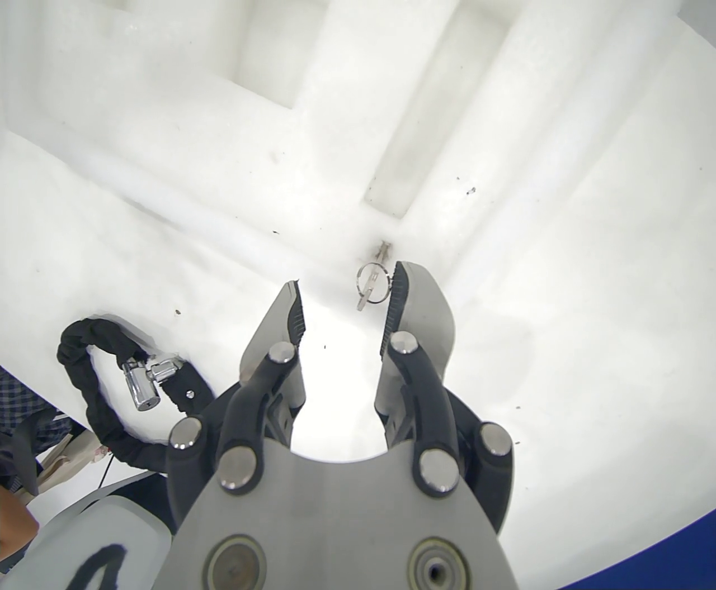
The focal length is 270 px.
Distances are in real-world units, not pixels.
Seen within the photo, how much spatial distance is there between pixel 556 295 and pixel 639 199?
6.8 cm

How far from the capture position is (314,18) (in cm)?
13.7

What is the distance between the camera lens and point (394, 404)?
7.8cm

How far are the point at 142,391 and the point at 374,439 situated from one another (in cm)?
21.0

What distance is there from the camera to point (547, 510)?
9.42 inches

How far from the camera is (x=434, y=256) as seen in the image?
17.1 cm

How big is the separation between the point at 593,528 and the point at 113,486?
0.709 m

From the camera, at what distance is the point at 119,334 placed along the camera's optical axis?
233mm

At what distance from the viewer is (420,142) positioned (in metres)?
0.150

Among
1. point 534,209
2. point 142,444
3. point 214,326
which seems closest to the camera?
point 534,209

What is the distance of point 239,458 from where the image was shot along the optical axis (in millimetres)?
57

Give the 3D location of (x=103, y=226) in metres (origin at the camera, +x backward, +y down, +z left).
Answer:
(-0.209, -0.047, 0.205)

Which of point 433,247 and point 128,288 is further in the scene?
point 128,288

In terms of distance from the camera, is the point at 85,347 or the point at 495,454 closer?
the point at 495,454

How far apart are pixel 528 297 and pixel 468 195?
7.7cm

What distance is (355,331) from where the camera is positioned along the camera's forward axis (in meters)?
0.203

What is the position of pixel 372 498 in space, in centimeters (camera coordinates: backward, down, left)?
(-5.3, 4.5, -0.4)
